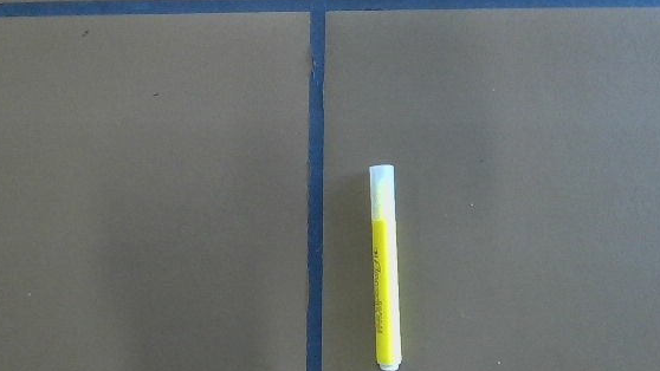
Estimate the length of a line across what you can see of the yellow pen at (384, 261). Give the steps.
True size ≈ 13.1 cm
Edges: (381, 166), (389, 370)
Size in pixels = √((389 − 381)² + (370 − 166)²) = 204 px
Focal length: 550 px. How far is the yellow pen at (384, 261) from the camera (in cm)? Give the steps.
Distance from the camera = focal length × true size ÷ size in pixels = 550 × 13.1 ÷ 204 = 35.3 cm
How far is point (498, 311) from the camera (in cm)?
35.9
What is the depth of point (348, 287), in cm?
36.5
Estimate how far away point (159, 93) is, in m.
0.37
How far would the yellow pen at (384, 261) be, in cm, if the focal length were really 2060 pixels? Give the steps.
Distance from the camera = focal length × true size ÷ size in pixels = 2060 × 13.1 ÷ 204 = 132.3 cm
